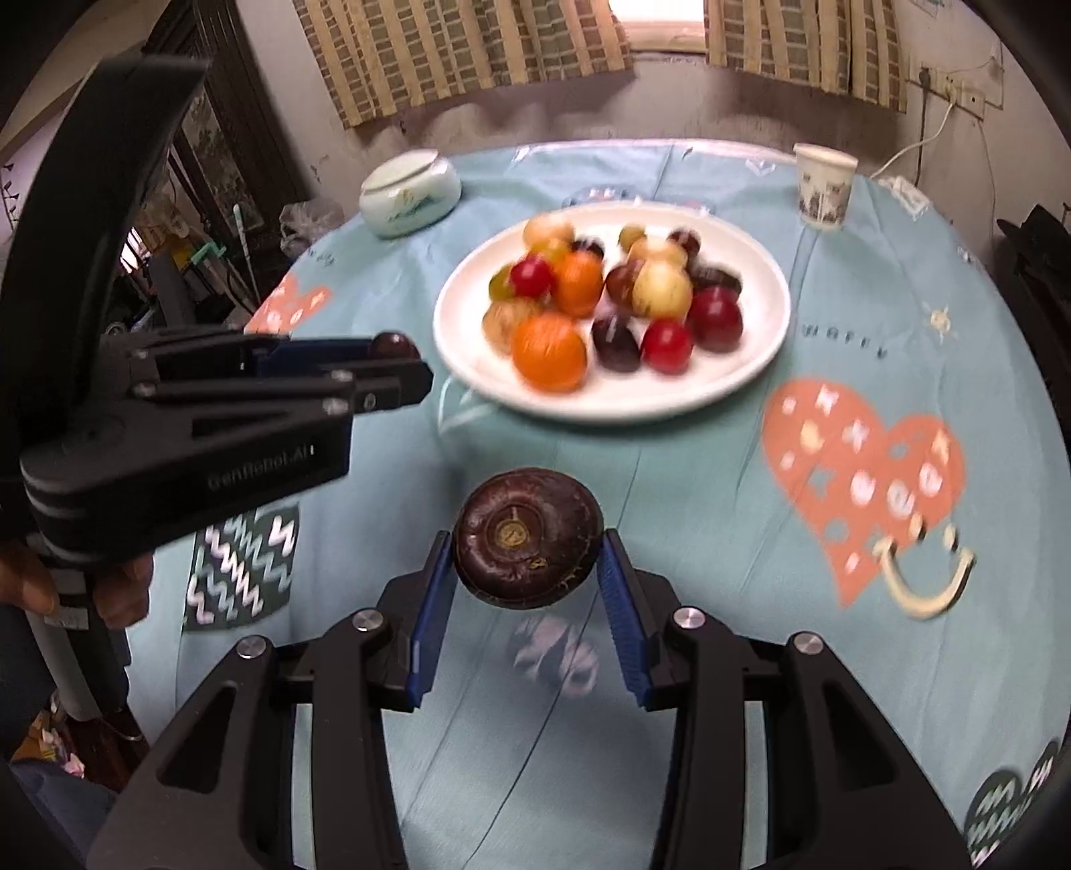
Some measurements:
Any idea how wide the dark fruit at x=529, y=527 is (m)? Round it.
About 0.04m.
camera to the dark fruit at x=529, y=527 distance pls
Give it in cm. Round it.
About 11cm.
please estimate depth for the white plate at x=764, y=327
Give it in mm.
About 227mm.
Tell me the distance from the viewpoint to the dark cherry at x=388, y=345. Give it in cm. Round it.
About 16cm.
